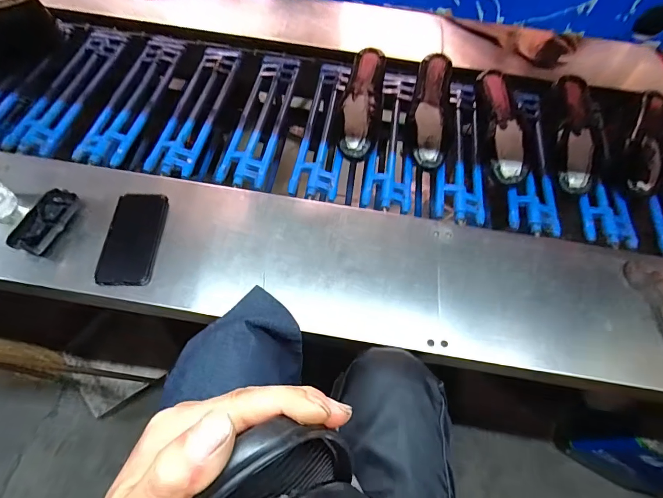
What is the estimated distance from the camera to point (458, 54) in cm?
102.1

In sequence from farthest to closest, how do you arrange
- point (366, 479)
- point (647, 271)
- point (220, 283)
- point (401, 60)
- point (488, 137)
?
point (401, 60), point (488, 137), point (647, 271), point (220, 283), point (366, 479)

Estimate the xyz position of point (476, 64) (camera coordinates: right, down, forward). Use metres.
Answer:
(0.402, -0.513, 1.020)

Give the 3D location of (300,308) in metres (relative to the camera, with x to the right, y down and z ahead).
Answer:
(-0.045, 0.089, 0.546)

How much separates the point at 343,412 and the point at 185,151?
68.5cm

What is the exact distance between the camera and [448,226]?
2.105 ft

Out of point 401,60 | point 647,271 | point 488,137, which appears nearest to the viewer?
point 647,271

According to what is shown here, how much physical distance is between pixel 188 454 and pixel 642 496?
4.722 feet

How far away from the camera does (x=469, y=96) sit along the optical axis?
87.1 centimetres

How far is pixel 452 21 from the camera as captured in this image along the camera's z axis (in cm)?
97.4

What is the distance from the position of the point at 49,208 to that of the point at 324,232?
44.4 cm

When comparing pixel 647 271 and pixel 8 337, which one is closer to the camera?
pixel 647 271

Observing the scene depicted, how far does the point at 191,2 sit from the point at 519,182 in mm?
981

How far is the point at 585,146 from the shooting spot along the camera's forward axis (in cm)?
72.9

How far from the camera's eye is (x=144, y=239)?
58.6 cm

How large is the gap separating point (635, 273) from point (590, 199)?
7.92 inches

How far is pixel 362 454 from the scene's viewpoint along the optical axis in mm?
409

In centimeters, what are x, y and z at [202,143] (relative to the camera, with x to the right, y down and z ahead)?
(-26.8, -21.9, 76.0)

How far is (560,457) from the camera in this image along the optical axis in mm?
1170

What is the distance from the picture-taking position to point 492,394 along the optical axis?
1.152 metres

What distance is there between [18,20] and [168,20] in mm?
333

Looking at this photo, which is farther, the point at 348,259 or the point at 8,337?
the point at 8,337
